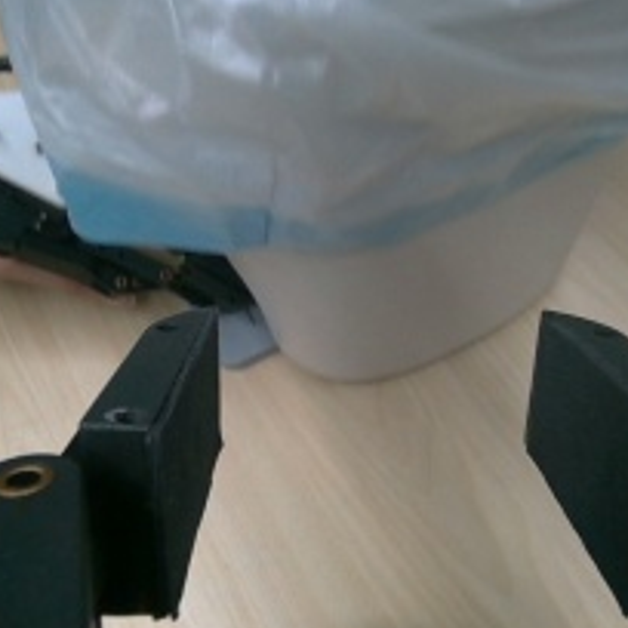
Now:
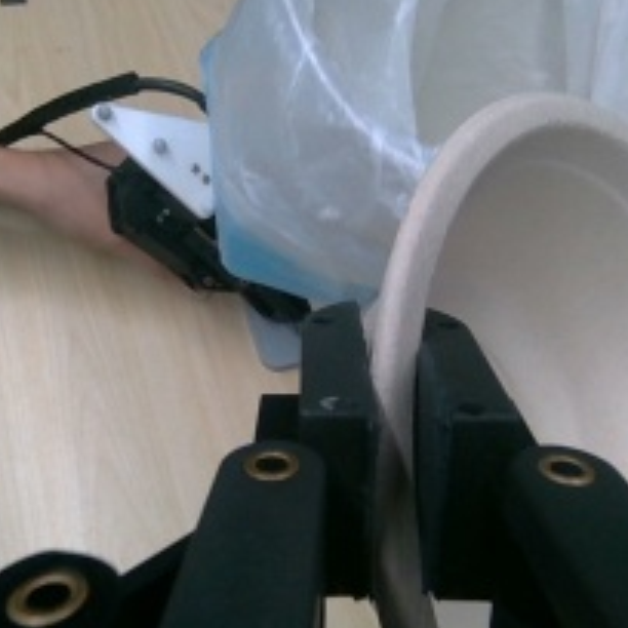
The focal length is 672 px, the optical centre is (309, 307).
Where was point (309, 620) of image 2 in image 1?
on the gripper
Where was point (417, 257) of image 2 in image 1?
moved
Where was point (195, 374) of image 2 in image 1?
hidden
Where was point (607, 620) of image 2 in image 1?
on the gripper
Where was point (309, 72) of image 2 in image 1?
out of view
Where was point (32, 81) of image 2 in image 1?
out of view
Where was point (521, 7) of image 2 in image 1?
out of view
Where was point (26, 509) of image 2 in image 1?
out of view
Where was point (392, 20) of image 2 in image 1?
out of view
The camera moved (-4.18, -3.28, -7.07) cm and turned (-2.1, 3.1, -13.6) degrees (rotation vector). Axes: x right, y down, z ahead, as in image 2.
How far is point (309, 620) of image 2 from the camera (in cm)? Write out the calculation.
Same point in image 1: it moves with the camera, so can't triangulate
Depth ≈ 5.0 cm
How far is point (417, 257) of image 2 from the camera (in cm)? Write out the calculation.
Same point in image 1: it moved, so can't triangulate
Depth ≈ 9.9 cm
